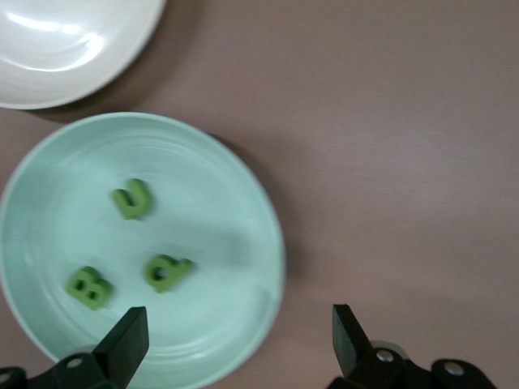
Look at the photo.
How far would my fingertips travel in a straight line to get to the green plate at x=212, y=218, in centimetres? Reply in plain English.
The fingertips are 7.6 cm from the green plate.

